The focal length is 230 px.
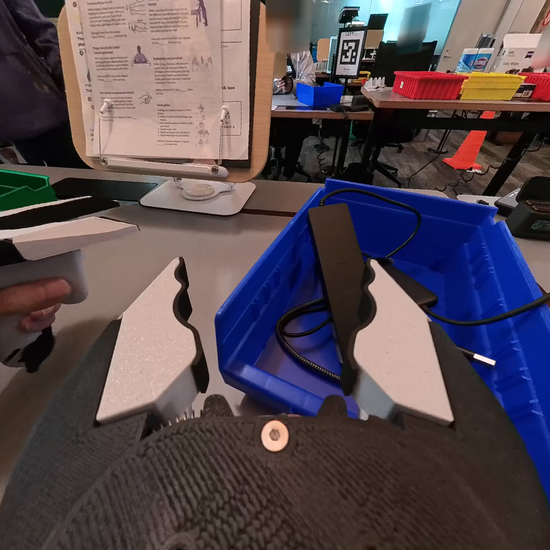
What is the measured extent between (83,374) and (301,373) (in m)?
0.20

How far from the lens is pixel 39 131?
75.6 cm

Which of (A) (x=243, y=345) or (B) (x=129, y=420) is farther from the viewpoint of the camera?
(A) (x=243, y=345)

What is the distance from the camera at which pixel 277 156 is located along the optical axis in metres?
2.22

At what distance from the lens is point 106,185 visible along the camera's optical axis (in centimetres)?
56.4

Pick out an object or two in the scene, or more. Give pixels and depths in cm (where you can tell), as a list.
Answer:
- long black USB hub (336, 261): 24.6 cm
- blue plastic bin (491, 267): 23.6 cm
- black cables (300, 336)

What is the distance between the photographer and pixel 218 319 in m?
0.16

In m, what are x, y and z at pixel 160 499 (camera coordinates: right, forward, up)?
(-0.020, 0.041, -0.040)

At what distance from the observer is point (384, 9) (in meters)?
4.56

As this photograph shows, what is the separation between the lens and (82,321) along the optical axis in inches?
10.99

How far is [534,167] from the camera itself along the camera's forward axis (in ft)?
8.88

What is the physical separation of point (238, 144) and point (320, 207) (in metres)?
0.19

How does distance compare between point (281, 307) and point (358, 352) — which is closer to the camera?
point (358, 352)

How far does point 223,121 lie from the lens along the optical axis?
1.166 feet

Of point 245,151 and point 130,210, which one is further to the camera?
point 130,210

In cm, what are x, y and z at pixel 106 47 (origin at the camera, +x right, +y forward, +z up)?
(-25.6, 35.1, 34.6)

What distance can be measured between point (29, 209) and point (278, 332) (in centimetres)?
25.2

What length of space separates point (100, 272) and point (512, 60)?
248.9cm
